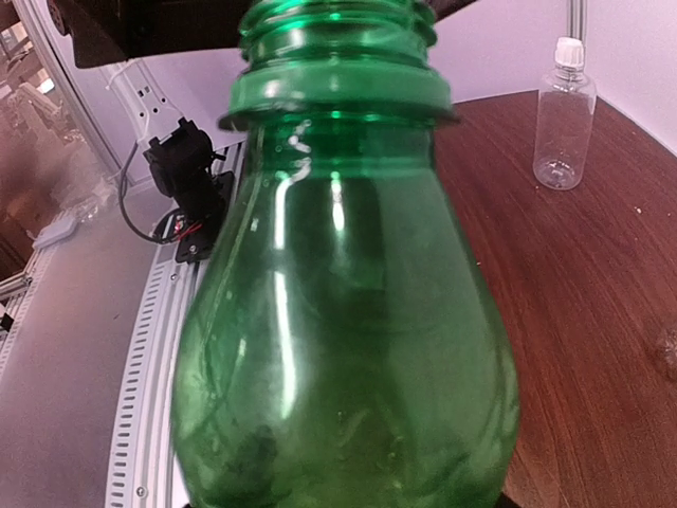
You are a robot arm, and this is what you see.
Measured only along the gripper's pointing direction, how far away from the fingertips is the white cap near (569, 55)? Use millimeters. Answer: The forward distance from the fingertips along the tool axis to the white cap near (569, 55) is 281mm.
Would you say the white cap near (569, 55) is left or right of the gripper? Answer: Measured against the claw, the white cap near (569, 55) lies right.
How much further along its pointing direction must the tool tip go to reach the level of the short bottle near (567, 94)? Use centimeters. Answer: The along-axis distance from the fingertips to the short bottle near (567, 94) works out to 28.5cm.
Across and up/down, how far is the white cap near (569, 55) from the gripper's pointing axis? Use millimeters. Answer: Aligning the claw with the white cap near (569, 55) in the end effector's frame takes 233mm right and 161mm up.
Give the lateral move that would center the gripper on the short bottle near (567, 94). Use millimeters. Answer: The arm's lateral step to align the jaws with the short bottle near (567, 94) is 235mm right.
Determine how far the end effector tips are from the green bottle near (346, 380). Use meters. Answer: The green bottle near (346, 380) lies roughly 0.059m from the fingertips.
